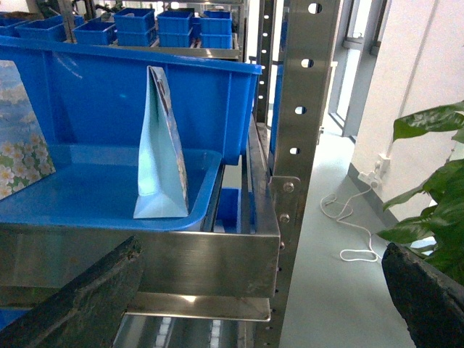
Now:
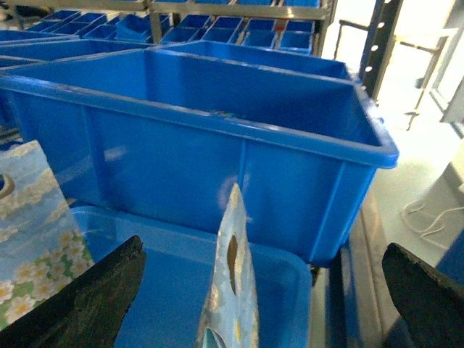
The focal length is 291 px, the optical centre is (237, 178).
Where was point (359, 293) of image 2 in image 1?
[254, 161]
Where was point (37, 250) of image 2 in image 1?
[15, 137]
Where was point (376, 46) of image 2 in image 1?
[265, 49]
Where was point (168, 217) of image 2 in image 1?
[114, 140]
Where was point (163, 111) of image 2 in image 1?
[108, 49]
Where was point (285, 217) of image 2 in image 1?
[200, 123]
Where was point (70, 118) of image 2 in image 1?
[32, 63]
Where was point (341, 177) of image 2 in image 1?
[231, 85]
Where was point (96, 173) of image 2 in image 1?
[53, 110]
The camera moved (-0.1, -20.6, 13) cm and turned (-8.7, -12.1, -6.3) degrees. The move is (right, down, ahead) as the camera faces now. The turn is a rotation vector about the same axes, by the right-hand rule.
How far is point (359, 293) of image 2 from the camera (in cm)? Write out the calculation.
Match in image 1: (254, 161)
Lens distortion: small
Corrected for the turn = (254, 161) rotated by (8.7, 12.1, 6.3) degrees = (323, 120)
Shift in y = 120 − 293 = -173 px
Pixels from centre = 120 − 178 = -58 px
Depth = (focal length × move down − pixels from centre × move ahead) ÷ shift = (291 × (-20.6) − (-58) × 13) ÷ (-173) = (-5994.6 − (-754)) ÷ (-173) = -5240.6 ÷ (-173) = 30.3 cm
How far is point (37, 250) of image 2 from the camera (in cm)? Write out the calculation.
Match in image 1: (15, 137)
Lens distortion: small
Corrected for the turn = (15, 137) rotated by (8.7, 12.1, 6.3) degrees = (101, 79)
Shift in y = 79 − 250 = -171 px
Pixels from centre = 79 − 178 = -99 px
Depth = (focal length × move down − pixels from centre × move ahead) ÷ shift = (291 × (-20.6) − (-99) × 13) ÷ (-171) = (-5994.6 − (-1287)) ÷ (-171) = -4707.6 ÷ (-171) = 27.5 cm
